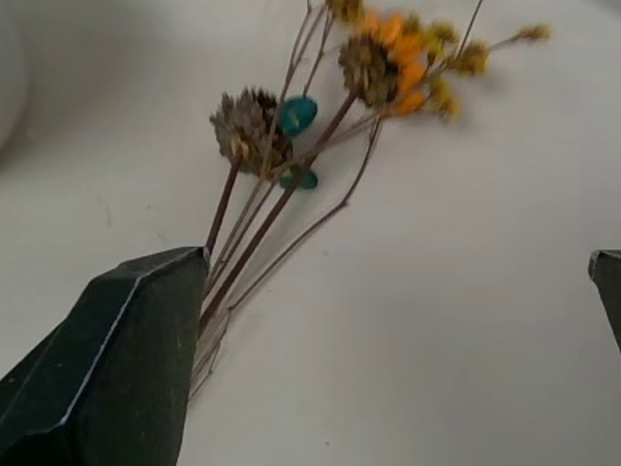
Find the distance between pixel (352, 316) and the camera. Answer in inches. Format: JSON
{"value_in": 8.3}
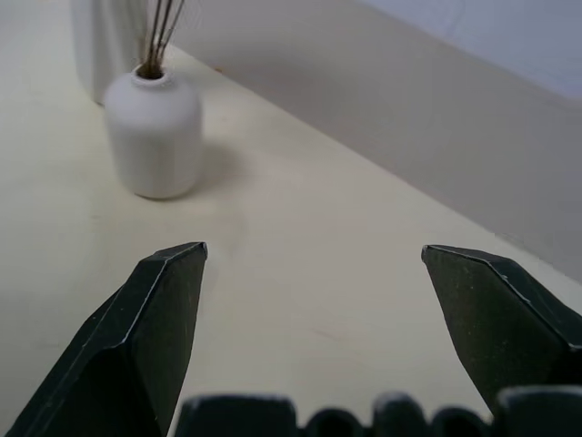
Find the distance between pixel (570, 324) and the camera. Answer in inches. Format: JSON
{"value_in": 2.4}
